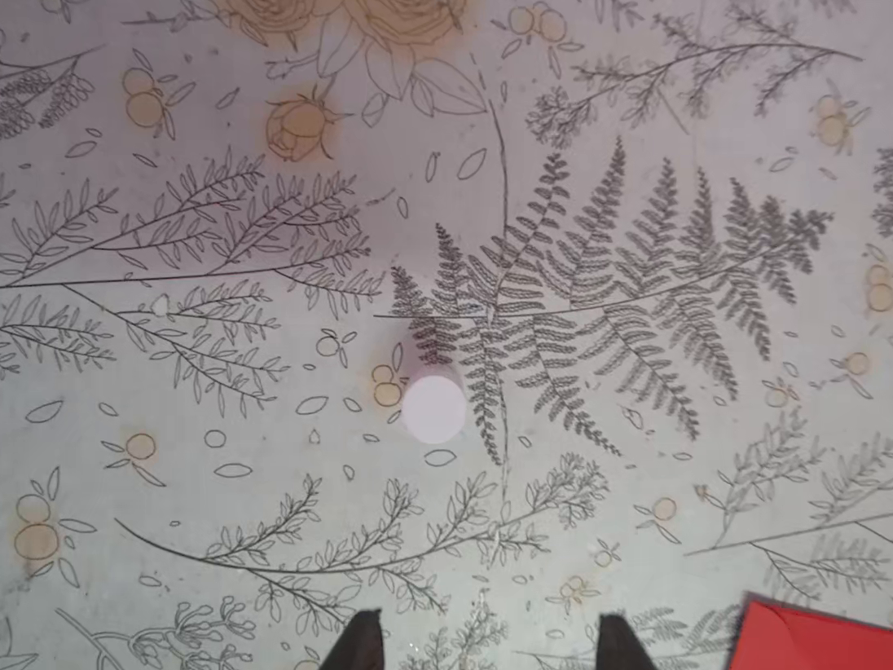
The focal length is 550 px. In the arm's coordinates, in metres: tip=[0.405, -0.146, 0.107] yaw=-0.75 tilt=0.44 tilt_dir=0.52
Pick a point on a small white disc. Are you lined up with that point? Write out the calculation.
Small white disc: at (435, 409)
Going straight down, the gripper lands at: (467, 469)
Gap right in the picture ~ -0.011 m
Gap up in the picture ~ 0.023 m
Picture right, in the arm's axes = (cos(yaw), sin(yaw)) = (cos(-0.75), sin(-0.75)) = (0.732, -0.682)
Picture up, in the arm's axes = (-sin(yaw), cos(yaw)) = (0.682, 0.732)
Move = gap right * picture right + gap up * picture up = -0.011 * (0.732, -0.682) + 0.023 * (0.682, 0.732) = (0.008, 0.024) m
Target = tip + move = (0.405, -0.146) + (0.008, 0.024) = (0.413, -0.122) m
Length of the move = sqrt(0.008**2 + 0.024**2) = 0.025 m
Lined up (within 0.02 m)? 0.025 >= 0.02, so no
